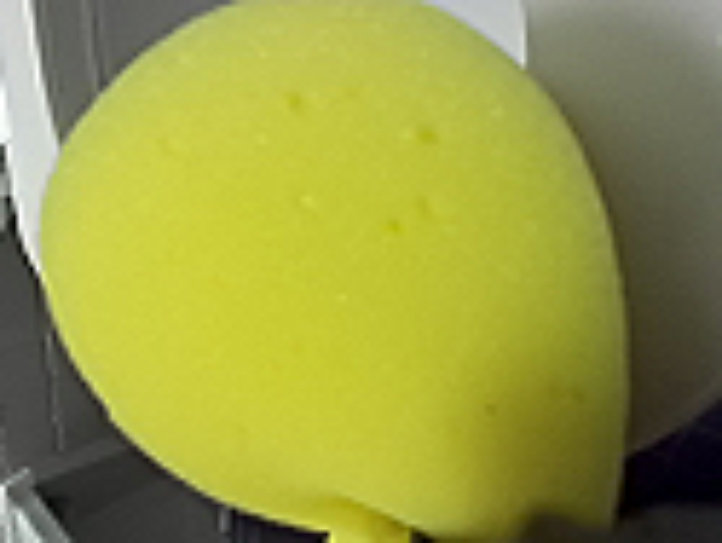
> When you look at this picture and think about how far things are from the camera, which would you say is nearer, the spot at pixel <181, 517> or the spot at pixel <72, 407>?
spot at pixel <72, 407>
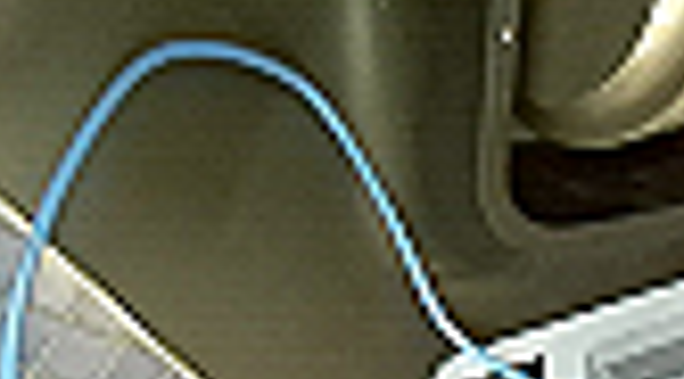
> When you look at this picture and think about how far things are from the camera, which would you say is nearer, the spot at pixel <177, 37> or the spot at pixel <671, 20>?
spot at pixel <671, 20>
